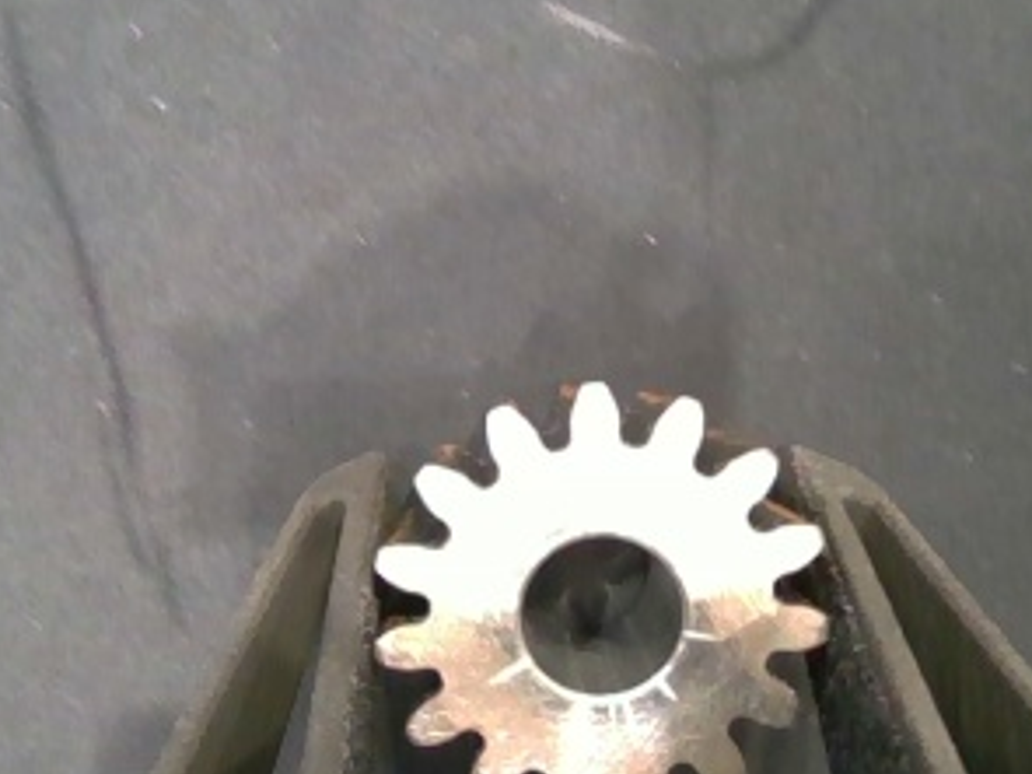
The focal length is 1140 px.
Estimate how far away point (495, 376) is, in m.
0.123
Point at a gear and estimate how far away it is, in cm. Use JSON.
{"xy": [606, 628], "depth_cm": 11.8}
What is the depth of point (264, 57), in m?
0.118
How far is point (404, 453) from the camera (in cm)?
12.5
